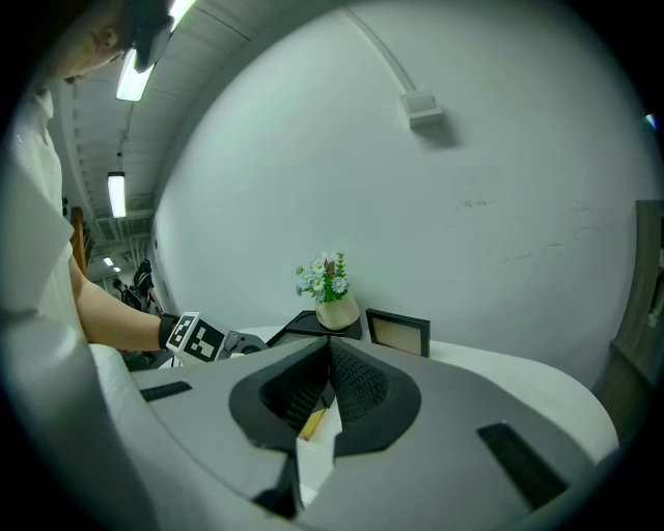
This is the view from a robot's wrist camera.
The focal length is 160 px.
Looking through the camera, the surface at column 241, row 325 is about 33.1 inches away.
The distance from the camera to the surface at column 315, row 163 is 17.2 inches.
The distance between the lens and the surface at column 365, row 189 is 15.6 inches.
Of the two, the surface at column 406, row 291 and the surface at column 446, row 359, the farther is the surface at column 406, row 291.
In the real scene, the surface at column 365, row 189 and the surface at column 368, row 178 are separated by 1.2 inches, point to point.
